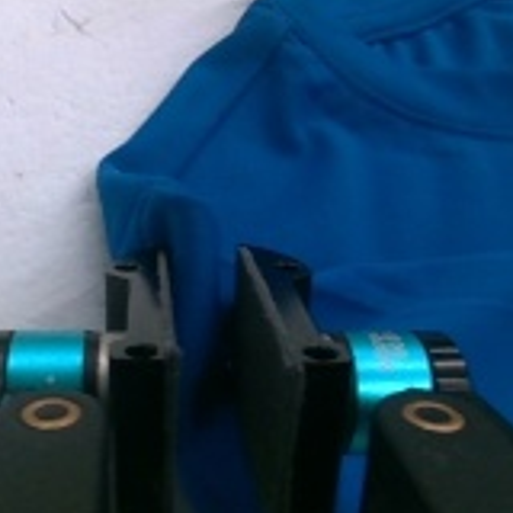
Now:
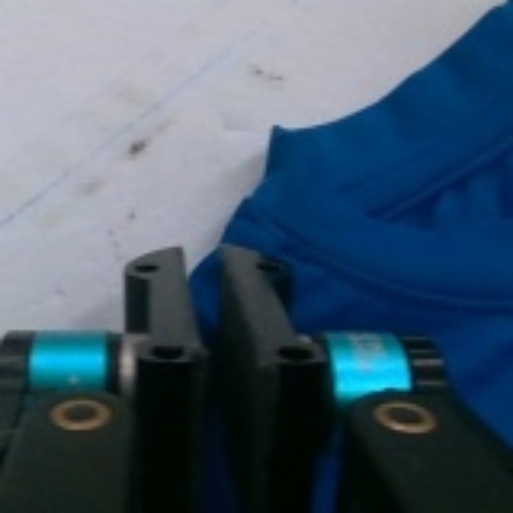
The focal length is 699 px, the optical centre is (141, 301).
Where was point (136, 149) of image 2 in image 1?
out of view
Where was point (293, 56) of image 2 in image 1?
out of view
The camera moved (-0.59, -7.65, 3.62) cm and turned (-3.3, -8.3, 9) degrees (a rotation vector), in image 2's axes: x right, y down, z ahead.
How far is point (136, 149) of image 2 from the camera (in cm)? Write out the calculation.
Same point in image 1: out of view, so can't triangulate
Estimated depth ~ 13.4 cm
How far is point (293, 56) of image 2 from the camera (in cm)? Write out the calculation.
Same point in image 1: out of view, so can't triangulate
Estimated depth ~ 14.6 cm
